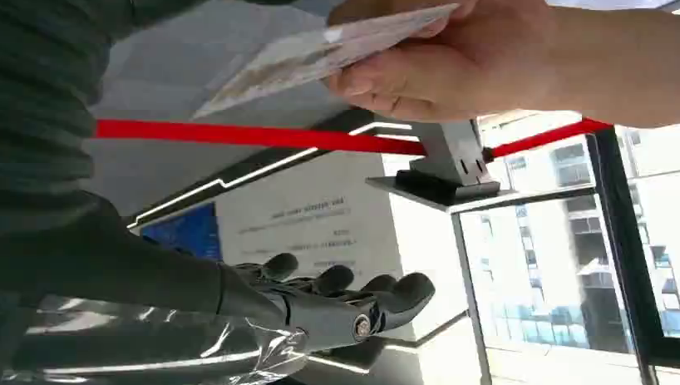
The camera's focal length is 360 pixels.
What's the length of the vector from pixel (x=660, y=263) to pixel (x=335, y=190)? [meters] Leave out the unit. 2.35
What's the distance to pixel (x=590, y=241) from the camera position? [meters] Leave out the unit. 2.85
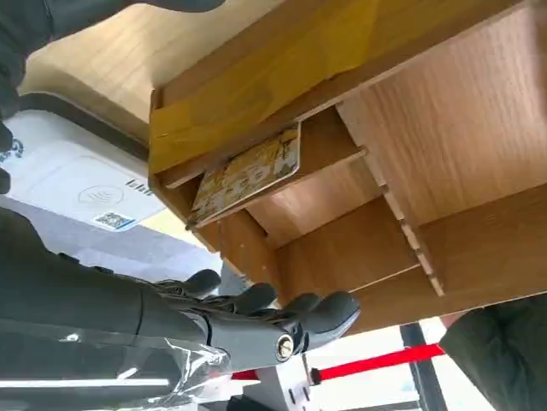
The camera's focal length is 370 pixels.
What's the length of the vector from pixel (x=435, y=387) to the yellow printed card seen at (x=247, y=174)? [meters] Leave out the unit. 3.35
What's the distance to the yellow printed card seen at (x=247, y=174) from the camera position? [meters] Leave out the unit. 0.15
